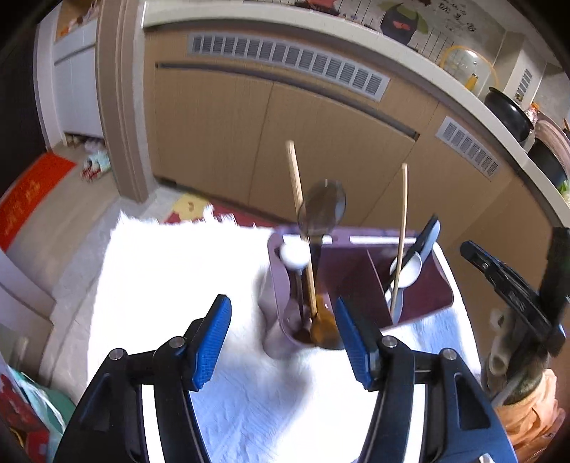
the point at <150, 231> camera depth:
10.0 inches
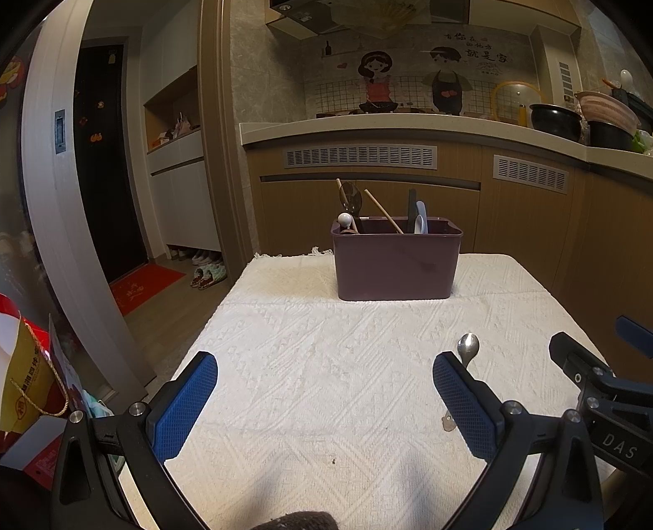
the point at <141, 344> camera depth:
39.4 inches
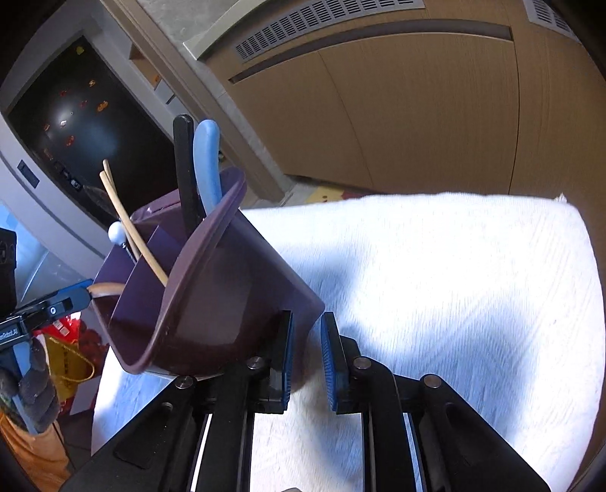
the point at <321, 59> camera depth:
15.6 inches
